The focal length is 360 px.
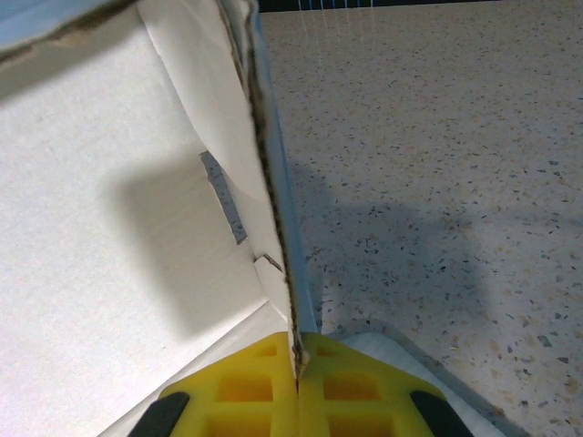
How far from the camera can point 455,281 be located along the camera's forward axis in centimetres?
15.2

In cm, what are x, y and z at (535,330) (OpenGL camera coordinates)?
(9.0, -4.0, -13.1)

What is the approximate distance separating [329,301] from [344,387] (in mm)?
87

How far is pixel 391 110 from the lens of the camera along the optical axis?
257 mm

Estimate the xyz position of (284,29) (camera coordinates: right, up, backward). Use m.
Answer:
(-0.010, 0.237, -0.436)

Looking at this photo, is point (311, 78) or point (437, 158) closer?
point (437, 158)

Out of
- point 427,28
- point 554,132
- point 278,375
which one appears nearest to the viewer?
point 278,375

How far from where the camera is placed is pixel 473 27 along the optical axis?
12.81 inches

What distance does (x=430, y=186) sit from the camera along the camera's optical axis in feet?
0.640

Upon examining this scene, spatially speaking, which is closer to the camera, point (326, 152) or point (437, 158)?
point (437, 158)

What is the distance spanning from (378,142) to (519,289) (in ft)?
0.410

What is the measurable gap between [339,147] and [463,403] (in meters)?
0.165

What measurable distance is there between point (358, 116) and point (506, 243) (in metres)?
0.142

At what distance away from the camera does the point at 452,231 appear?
6.71 inches

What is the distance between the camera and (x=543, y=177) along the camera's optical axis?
0.596 ft

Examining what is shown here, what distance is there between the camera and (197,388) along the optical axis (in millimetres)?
65

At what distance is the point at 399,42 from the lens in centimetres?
33.7

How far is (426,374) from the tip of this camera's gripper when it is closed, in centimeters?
6.3

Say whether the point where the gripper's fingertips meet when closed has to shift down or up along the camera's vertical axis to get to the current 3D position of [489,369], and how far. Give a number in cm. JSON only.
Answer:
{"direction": "down", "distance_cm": 1.8}

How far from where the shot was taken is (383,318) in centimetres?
14.7

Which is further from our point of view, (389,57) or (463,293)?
(389,57)

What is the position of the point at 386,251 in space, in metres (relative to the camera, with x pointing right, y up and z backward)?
(0.045, -0.014, -0.171)

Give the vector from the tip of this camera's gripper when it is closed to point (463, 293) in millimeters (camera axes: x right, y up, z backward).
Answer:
(69, 5, -54)

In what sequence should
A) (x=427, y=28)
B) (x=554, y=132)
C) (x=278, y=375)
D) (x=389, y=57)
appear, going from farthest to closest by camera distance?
(x=427, y=28)
(x=389, y=57)
(x=554, y=132)
(x=278, y=375)

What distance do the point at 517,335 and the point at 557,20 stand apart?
0.304 metres

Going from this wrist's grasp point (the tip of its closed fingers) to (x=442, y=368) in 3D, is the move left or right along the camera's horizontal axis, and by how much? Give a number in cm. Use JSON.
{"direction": "right", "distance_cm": 5.3}

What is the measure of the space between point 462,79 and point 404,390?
0.878 feet
